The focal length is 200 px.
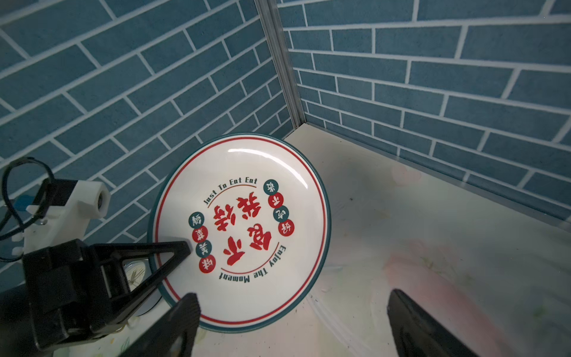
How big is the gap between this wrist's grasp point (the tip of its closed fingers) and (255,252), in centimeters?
13.3

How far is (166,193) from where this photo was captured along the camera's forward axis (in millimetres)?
223

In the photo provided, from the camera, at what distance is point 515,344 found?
0.716ft

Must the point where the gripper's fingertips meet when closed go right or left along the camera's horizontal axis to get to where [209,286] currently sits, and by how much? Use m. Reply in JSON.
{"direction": "left", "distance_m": 0.083}

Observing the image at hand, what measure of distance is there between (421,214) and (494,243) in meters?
0.093

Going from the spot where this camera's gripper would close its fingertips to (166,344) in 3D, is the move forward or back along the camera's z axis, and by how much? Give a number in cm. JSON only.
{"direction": "back", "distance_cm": 2.4}

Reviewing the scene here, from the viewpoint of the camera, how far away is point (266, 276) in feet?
0.690

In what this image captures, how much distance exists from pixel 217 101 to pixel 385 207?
0.425 metres

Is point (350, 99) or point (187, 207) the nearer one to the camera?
point (187, 207)

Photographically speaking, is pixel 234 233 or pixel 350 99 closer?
pixel 234 233

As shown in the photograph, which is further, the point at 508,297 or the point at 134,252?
the point at 508,297

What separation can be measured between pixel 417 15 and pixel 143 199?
0.592 metres

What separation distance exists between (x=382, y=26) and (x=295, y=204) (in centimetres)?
29.7

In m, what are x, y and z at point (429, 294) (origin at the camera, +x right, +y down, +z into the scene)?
(0.185, 0.133, 0.267)

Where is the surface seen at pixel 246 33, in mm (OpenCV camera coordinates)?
(-100, -324, 452)

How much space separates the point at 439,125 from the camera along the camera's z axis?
33.7 cm

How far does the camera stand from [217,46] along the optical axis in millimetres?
427

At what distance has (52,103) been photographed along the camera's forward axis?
316 millimetres

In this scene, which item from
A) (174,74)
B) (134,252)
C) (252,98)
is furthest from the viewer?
(252,98)

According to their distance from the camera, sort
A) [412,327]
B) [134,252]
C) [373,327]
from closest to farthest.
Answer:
[412,327]
[134,252]
[373,327]

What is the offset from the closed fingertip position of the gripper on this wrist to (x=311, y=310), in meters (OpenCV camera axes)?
(0.032, 0.119, 0.201)

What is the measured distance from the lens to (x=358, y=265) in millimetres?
314

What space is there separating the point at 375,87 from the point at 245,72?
30.2 cm

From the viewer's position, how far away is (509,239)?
279 mm

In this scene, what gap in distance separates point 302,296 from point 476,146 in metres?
0.343

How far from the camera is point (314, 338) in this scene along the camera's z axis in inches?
10.78

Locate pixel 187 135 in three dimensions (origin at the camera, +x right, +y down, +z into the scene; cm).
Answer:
(-23.8, -11.1, 46.1)
